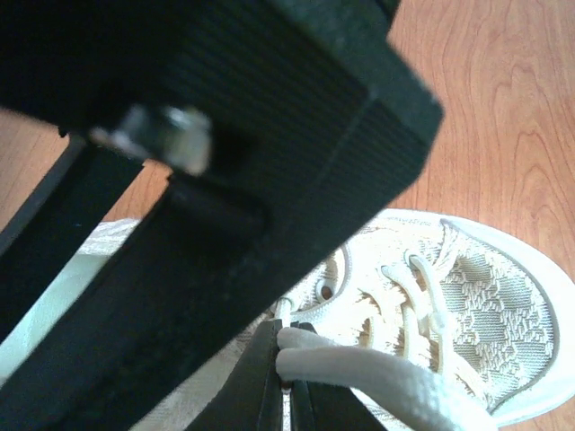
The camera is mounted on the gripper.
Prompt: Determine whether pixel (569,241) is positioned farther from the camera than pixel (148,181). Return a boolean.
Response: True

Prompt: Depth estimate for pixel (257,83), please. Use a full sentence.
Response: The range from the camera to pixel (257,83) is 3.0 cm.

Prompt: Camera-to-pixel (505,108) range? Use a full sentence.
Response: The estimated depth of pixel (505,108) from the camera is 25.1 cm.

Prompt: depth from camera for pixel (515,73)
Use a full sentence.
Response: Measured from the camera, pixel (515,73) is 26.6 cm away.

